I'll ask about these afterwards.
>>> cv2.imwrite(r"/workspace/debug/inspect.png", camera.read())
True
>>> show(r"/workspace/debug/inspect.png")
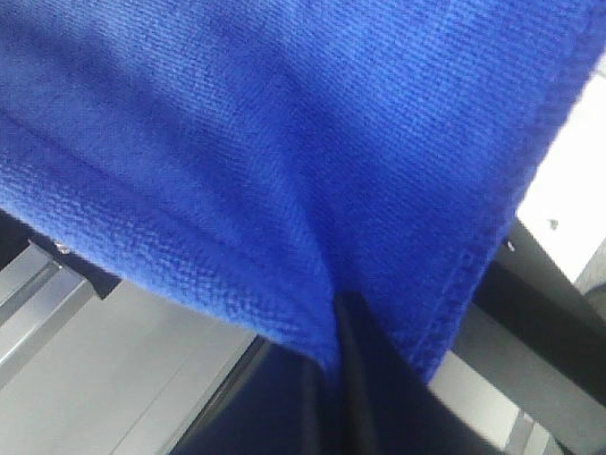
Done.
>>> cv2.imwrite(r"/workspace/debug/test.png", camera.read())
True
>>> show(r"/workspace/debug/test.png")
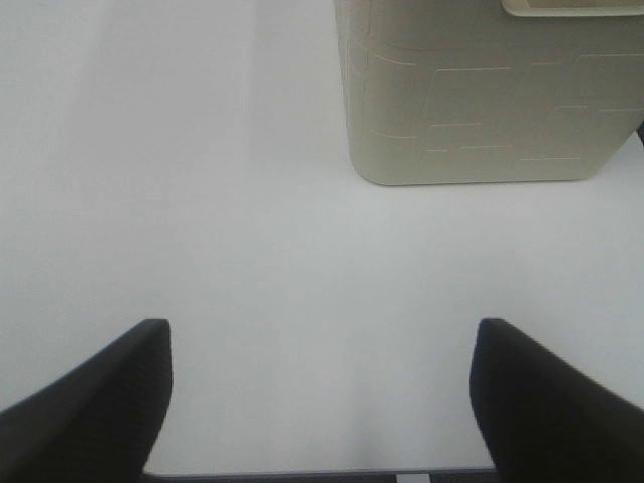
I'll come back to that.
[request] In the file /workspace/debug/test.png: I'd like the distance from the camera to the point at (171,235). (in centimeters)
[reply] 38.5 cm
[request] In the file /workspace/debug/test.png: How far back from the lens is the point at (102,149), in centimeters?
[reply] 42.9 cm
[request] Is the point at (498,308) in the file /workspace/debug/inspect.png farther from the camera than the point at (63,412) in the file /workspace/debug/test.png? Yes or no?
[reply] Yes
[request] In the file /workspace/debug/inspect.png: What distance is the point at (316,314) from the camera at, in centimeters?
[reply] 10.5 cm
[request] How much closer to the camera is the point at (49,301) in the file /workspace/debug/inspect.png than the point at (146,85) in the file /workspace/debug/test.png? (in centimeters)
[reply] 18.1 cm
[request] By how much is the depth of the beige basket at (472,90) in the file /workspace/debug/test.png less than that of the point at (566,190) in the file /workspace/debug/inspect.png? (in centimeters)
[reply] 8.0 cm
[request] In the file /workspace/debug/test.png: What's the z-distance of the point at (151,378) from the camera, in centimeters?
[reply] 10.5 cm
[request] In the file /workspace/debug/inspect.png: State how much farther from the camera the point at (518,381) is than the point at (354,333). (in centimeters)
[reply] 16.1 cm
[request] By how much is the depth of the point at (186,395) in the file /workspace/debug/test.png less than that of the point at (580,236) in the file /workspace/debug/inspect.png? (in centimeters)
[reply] 10.5 cm
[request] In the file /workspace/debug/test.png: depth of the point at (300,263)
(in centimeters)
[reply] 37.6 cm
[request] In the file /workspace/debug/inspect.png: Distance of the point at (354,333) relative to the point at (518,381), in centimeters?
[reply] 19.1 cm
